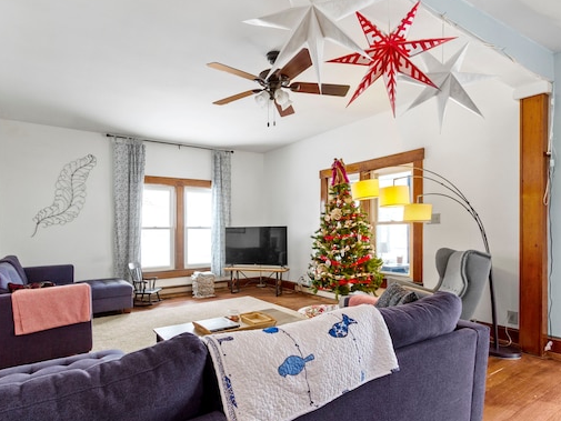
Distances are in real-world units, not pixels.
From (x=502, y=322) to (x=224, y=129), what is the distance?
4.27m

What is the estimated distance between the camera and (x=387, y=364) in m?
1.32

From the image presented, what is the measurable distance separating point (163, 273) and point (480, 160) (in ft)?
16.2

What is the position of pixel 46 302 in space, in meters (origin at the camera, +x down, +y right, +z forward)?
(0.76, -1.93, 2.72)

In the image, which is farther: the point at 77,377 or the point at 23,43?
the point at 23,43

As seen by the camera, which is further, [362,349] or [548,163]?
[548,163]

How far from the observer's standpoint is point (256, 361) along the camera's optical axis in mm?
1041

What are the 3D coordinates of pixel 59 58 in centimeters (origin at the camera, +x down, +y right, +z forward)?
(-135, -197, 301)

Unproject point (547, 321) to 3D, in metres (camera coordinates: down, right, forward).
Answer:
(1.01, 2.40, 3.21)

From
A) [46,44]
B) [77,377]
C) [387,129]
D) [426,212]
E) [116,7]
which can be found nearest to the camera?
[77,377]

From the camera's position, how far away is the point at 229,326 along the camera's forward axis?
2637mm

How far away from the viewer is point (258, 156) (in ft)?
23.3

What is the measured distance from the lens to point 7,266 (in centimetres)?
337

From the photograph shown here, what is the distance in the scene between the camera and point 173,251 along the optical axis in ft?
20.1

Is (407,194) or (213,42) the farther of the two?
(407,194)

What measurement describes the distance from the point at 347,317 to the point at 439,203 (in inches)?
128

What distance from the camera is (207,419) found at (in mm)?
919

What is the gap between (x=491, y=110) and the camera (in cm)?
371

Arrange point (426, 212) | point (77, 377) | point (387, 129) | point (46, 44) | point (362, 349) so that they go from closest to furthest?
1. point (77, 377)
2. point (362, 349)
3. point (46, 44)
4. point (426, 212)
5. point (387, 129)

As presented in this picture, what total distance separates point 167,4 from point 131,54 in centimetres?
82

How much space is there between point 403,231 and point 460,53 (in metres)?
2.93

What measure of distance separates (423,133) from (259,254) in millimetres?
3289

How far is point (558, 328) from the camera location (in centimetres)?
318
